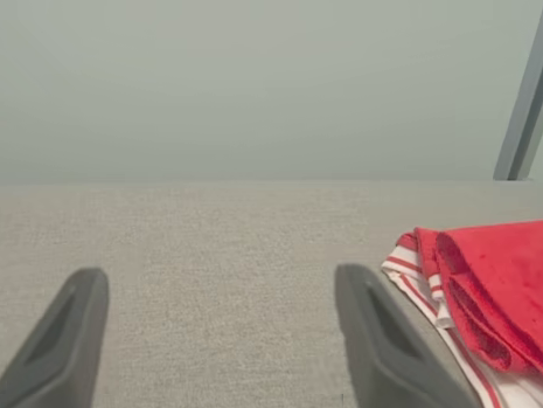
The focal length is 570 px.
How far does pixel [357, 40] lie from the point of view of this shot? Give it in mm. Leave out the unit.
793
Depth to pixel [513, 400], please. Give it in mm. Leave out the unit.
264
which of pixel [340, 206] and pixel [84, 159] does the camera see from farther away
pixel [84, 159]
How far off is pixel [8, 163] from whoever took this picture? Give it in mm. Leave out the unit.
757
